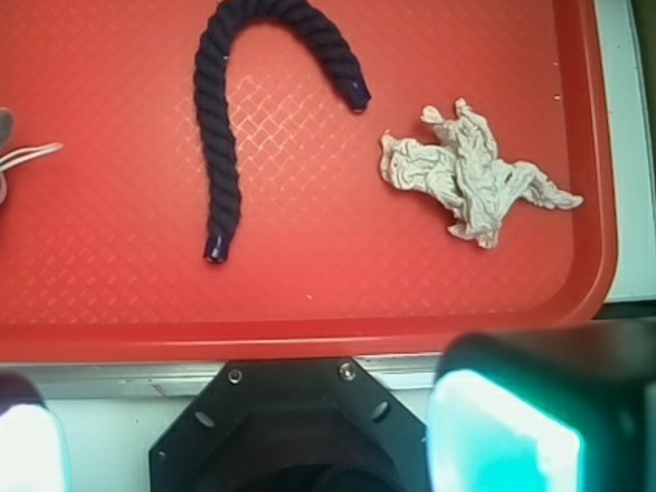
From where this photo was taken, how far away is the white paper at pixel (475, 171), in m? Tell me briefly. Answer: The white paper at pixel (475, 171) lies at roughly 0.290 meters from the camera.
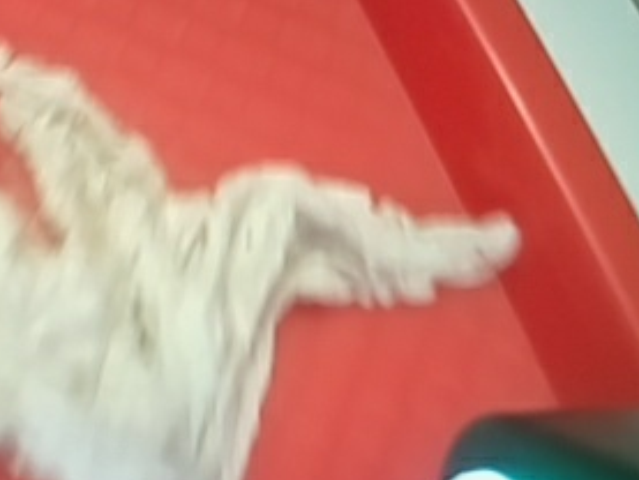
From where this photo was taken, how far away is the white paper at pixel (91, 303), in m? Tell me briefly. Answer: The white paper at pixel (91, 303) lies at roughly 0.096 meters from the camera.
